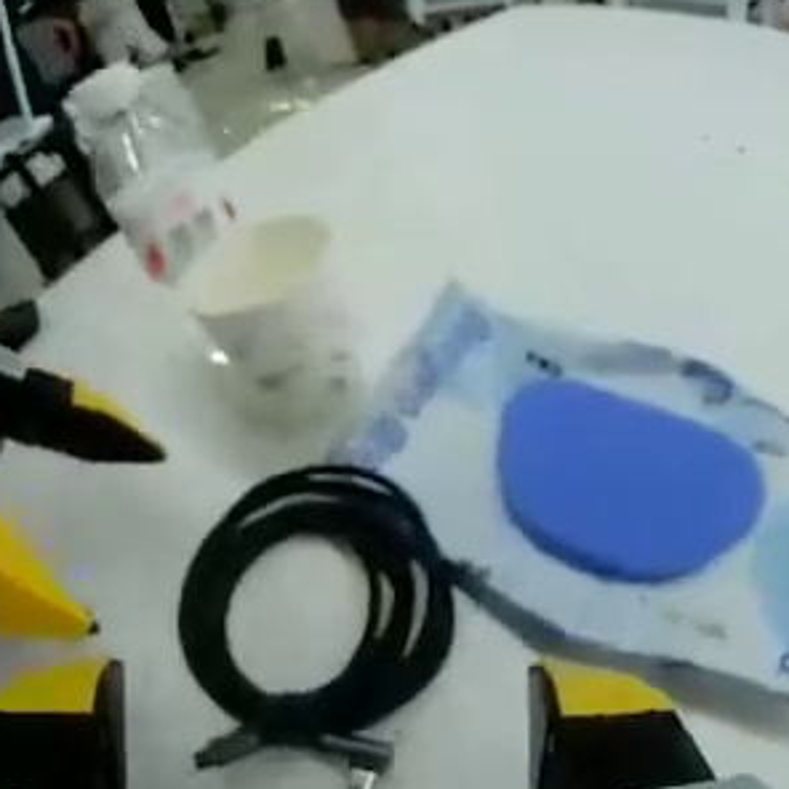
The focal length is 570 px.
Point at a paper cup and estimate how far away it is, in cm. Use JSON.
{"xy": [270, 313], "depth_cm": 21.0}
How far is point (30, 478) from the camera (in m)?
0.321
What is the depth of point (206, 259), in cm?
24.7
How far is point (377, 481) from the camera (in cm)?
21.0
